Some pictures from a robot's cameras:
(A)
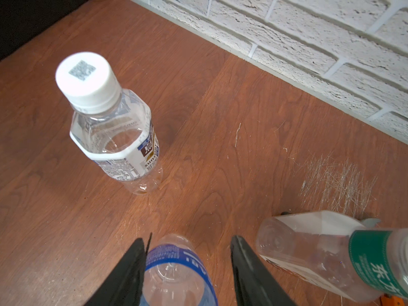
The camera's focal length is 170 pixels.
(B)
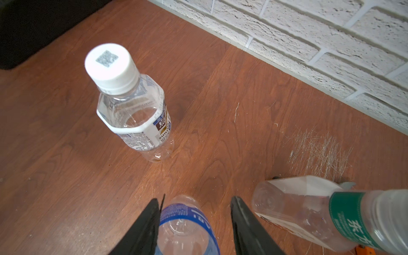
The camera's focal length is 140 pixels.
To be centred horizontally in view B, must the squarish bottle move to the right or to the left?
Right

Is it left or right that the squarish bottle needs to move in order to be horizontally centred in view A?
Right

